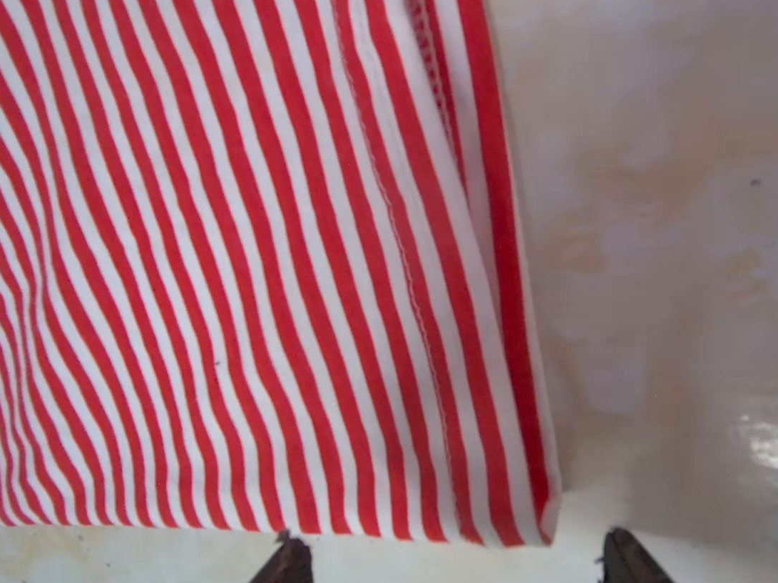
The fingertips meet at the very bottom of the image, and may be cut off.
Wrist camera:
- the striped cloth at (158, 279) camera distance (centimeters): 13.2
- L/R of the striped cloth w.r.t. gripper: left
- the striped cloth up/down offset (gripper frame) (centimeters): up by 3.3
